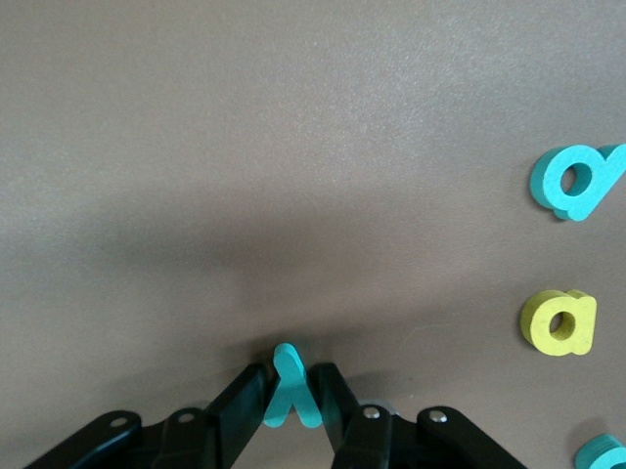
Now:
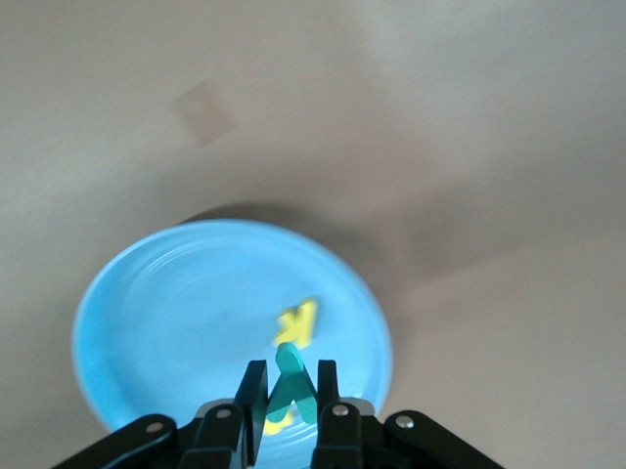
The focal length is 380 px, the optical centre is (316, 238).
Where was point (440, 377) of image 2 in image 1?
out of view
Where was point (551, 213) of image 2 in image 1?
[14, 371]
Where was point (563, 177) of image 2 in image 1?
[21, 319]
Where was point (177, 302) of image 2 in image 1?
out of view
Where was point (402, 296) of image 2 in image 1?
out of view
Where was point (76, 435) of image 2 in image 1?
out of view
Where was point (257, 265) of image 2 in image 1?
out of view
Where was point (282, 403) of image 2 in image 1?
moved
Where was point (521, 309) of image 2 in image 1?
out of view
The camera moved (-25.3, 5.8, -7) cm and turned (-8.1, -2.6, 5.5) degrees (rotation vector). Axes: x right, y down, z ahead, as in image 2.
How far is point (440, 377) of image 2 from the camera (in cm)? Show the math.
Same point in image 1: out of view, so can't triangulate
Depth by eye ≈ 26.9 cm
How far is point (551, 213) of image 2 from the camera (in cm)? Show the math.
Same point in image 1: (14, 371)
Lens distortion: small
Corrected for the turn = (14, 371) rotated by (8.1, 2.6, -5.5) degrees = (63, 335)
Disparity in x = 63 - 551 = -488 px
Pixels from centre = 63 - 316 = -253 px
Depth = (focal length · move right - pixels from centre · move ahead) / disparity = (380 · (-25.3) - (-253) · (-7)) / (-488) = (-9614 - 1771) / (-488) = -11385 / (-488) = 23.3 cm
